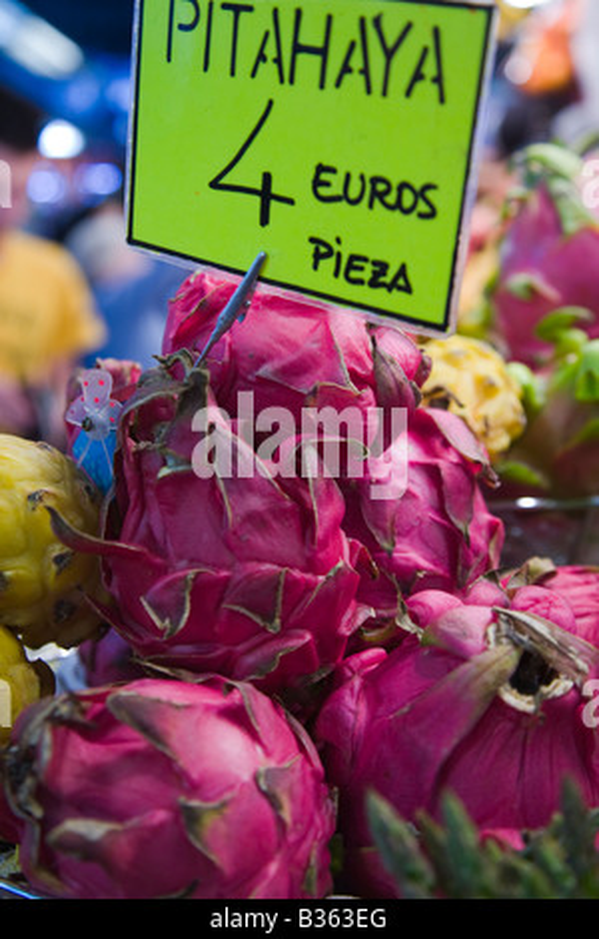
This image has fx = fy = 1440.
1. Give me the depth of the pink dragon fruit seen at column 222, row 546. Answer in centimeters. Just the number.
46.2
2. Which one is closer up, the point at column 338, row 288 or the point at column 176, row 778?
point at column 176, row 778
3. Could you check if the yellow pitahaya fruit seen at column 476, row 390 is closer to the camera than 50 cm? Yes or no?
no
